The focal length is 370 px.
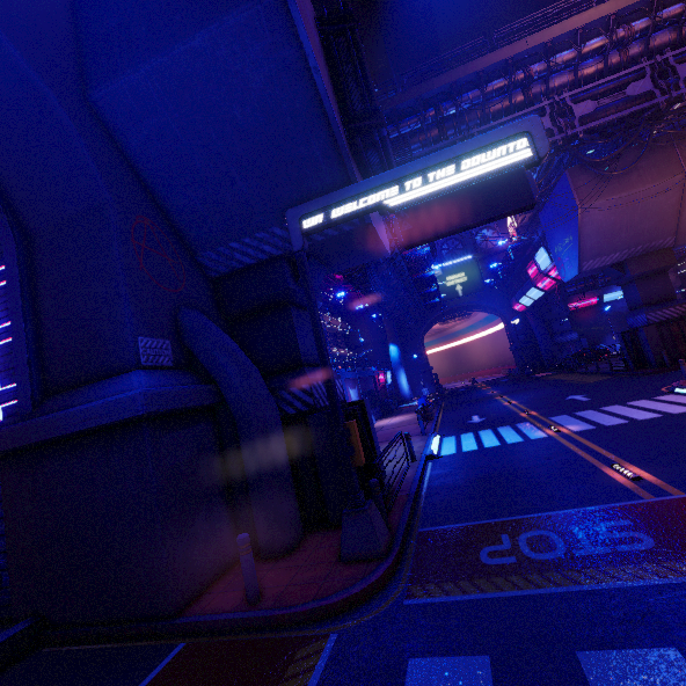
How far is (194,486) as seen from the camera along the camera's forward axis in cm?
767

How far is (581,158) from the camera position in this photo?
68.4 feet

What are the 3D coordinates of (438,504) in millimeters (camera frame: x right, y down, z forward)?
(2404, 4055, 9421)

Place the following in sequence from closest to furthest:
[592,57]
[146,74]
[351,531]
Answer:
[351,531] → [146,74] → [592,57]

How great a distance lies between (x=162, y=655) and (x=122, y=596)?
158cm

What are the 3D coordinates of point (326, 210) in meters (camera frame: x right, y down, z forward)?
(-0.36, -2.87, 7.95)

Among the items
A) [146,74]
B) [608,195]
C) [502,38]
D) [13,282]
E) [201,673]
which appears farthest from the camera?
[502,38]

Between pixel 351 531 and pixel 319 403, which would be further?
pixel 319 403

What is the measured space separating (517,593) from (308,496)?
531cm

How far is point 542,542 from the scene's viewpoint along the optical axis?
21.1 feet

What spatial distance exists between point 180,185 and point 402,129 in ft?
58.2

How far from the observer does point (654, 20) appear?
18556mm

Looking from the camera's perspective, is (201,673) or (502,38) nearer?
(201,673)

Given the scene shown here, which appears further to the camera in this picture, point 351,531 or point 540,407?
point 540,407

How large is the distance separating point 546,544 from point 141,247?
33.3 ft

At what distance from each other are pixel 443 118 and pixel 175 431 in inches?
906

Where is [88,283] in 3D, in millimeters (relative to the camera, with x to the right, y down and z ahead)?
(-5577, -1314, 8089)

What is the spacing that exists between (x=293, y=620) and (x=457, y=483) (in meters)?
6.40

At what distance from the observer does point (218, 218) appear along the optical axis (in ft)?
32.0

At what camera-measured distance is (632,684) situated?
355 cm

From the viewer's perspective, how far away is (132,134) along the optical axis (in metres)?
8.53

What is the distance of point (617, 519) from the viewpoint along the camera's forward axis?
21.7 feet

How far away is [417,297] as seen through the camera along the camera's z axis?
43.5 m
